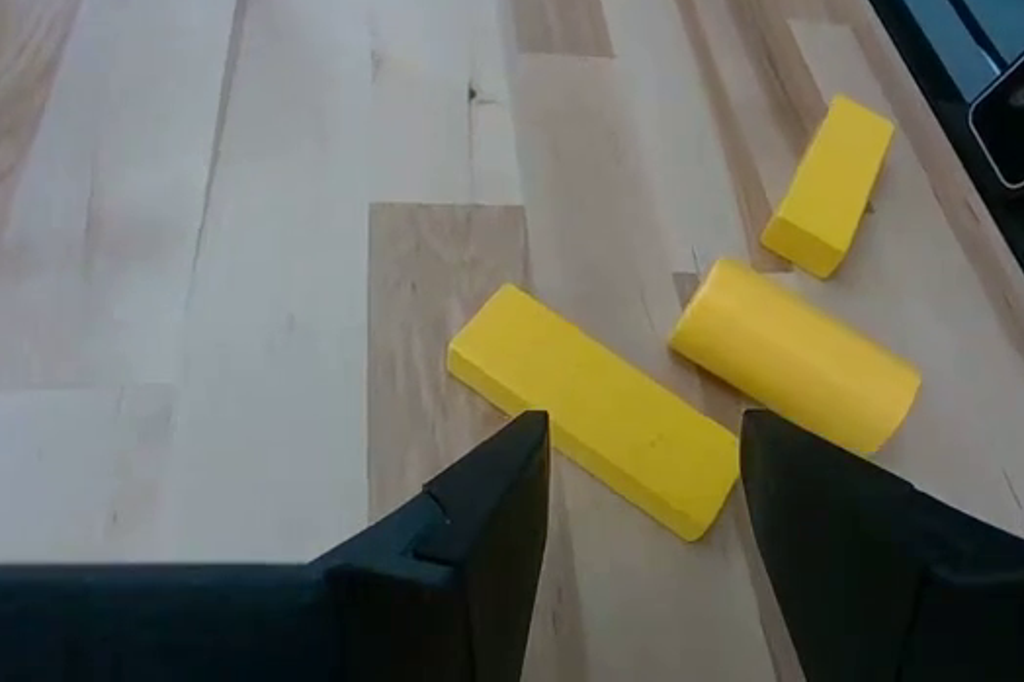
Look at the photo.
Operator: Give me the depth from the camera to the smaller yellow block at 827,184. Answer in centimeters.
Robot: approximately 21.1 centimeters
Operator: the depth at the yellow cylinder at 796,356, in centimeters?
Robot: approximately 15.8 centimeters
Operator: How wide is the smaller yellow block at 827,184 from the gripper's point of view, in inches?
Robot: approximately 1.0 inches
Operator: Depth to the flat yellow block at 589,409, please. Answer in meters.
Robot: approximately 0.151 meters
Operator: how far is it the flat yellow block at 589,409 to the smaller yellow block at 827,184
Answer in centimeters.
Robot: approximately 12.1 centimeters
